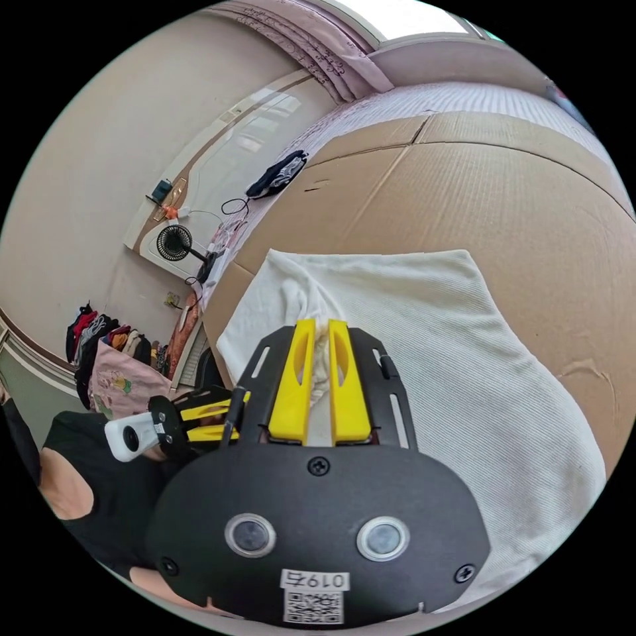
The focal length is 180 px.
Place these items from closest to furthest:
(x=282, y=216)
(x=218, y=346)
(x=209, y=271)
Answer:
(x=218, y=346) → (x=282, y=216) → (x=209, y=271)

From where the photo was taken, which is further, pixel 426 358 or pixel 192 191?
pixel 192 191

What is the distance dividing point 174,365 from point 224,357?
124.3cm

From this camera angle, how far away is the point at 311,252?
19.63 inches

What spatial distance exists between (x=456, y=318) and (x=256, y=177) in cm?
206.1

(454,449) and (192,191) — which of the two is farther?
(192,191)

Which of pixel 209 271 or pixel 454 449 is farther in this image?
pixel 209 271

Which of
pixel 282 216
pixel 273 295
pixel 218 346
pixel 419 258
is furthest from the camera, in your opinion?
pixel 282 216

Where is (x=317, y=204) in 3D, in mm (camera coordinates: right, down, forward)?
(2, -446, 601)

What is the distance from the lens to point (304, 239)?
0.552m

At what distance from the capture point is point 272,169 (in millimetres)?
1040

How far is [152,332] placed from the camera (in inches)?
66.73

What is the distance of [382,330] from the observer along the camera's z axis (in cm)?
28.9

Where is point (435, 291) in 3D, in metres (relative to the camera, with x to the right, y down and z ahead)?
(0.179, -0.052, 0.244)

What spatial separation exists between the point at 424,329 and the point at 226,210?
1.881m

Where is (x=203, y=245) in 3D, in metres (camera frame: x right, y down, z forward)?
(-1.052, -0.738, 1.427)

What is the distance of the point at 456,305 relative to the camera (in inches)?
8.83

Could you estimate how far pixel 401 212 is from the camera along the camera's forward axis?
1.172 feet

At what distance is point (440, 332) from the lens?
0.761 ft

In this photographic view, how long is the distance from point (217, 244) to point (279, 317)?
1334 millimetres

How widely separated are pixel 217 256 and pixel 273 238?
27.85 inches

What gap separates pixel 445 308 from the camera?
9.28 inches

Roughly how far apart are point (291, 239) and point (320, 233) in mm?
139
